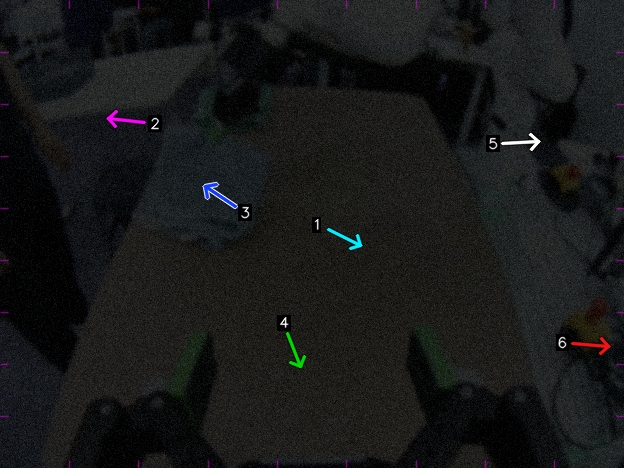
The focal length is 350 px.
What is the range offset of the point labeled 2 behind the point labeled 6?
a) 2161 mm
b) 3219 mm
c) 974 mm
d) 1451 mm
a)
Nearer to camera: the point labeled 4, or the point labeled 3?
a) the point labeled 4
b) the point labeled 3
a)
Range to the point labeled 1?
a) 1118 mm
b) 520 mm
b)
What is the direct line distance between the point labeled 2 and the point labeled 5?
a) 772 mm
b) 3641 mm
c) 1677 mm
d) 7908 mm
b)
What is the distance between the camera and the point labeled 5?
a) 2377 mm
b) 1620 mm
a)
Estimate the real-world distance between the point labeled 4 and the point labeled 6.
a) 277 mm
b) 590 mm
b)
